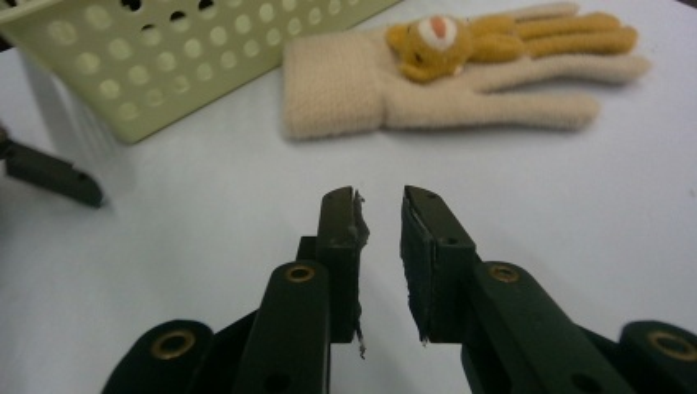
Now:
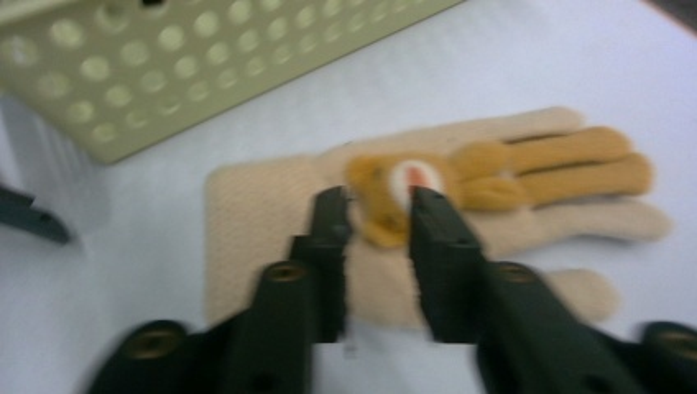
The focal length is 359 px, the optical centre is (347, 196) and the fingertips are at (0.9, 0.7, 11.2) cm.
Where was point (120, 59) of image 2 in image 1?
[139, 41]
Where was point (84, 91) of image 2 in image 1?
[110, 70]
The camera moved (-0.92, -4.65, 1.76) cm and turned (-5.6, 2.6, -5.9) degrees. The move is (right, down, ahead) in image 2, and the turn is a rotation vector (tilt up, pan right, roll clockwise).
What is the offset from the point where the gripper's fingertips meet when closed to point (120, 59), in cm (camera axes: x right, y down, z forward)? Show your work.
In image 1: (139, 41)
Lens distortion: small
With the camera's turn undone = (139, 41) rotated by (5.6, -2.6, 5.9) degrees = (125, -31)
Disparity in y = -31 - 59 = -90 px
Pixels from centre = -31 - 196 = -227 px
Depth = (focal length * move down - pixels from centre * move ahead) / disparity = (359 * (-4.65) - (-227) * 1.76) / (-90) = (-1669.35 - (-399.52)) / (-90) = -1269.83 / (-90) = 14.1 cm
Right of the camera = (x - centre x) * depth / focal length = (120 - 347) * 14.1 / 359 = -8.9 cm
Down from the camera = (y - centre y) * depth / focal length = (59 - 196) * 14.1 / 359 = -5.4 cm
Offset = (right, down, depth) - fingertips = (-8.9, -5.4, 14.1) - (0.9, 0.7, 11.2) = (-9.8, -6.1, 2.9) cm
Between the fingers? no
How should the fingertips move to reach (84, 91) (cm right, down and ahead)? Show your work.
In image 1: (110, 70)
Lens distortion: small
With the camera's turn undone = (110, 70) rotated by (5.6, -2.6, 5.9) degrees = (92, -3)
Disparity in y = -3 - 91 = -94 px
Pixels from centre = -3 - 196 = -199 px
Depth = (focal length * move down - pixels from centre * move ahead) / disparity = (359 * (-4.65) - (-199) * 1.76) / (-94) = (-1669.35 - (-350.24)) / (-94) = -1319.11 / (-94) = 14.0 cm
Right of the camera ~ -10.4 cm
Down from the camera ~ -4.2 cm
Offset = (right, down, depth) - fingertips = (-10.4, -4.2, 14.0) - (0.9, 0.7, 11.2) = (-11.3, -4.9, 2.8) cm
Between the fingers? no
